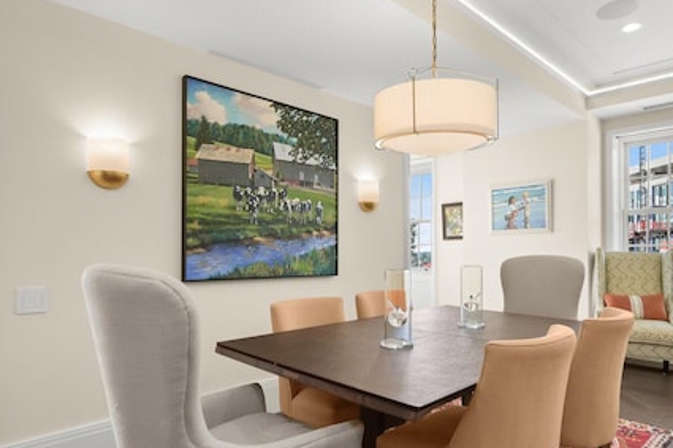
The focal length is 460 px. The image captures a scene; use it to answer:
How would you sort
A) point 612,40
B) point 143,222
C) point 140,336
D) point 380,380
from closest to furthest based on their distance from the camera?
point 140,336, point 380,380, point 143,222, point 612,40

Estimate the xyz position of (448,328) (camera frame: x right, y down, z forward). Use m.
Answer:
(0.58, 0.54, 2.30)

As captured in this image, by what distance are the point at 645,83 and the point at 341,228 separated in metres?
3.00

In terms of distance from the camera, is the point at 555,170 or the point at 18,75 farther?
the point at 555,170

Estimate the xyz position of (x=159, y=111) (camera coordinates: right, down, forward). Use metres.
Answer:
(-1.04, -0.66, 2.84)

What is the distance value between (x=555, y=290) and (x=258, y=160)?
221cm

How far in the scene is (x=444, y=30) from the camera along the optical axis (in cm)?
274

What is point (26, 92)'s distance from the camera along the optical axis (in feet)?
7.82

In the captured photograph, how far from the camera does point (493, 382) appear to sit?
1.26 meters

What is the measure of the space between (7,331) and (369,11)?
2.42m

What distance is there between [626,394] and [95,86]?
4.23 m

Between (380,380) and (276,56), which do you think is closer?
(380,380)

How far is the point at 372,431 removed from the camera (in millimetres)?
1772

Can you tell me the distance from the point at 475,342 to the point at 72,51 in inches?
98.3

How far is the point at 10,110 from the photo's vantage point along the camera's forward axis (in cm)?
233

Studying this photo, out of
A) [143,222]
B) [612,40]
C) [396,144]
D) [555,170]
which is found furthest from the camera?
[555,170]

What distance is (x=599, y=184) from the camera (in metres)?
4.53

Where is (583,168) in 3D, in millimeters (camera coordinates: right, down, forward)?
(2376, -526, 4315)

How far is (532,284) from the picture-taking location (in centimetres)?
312

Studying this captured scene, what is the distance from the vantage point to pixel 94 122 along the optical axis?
2597 mm

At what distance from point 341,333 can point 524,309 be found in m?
1.61

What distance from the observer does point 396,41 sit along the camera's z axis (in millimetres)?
2849
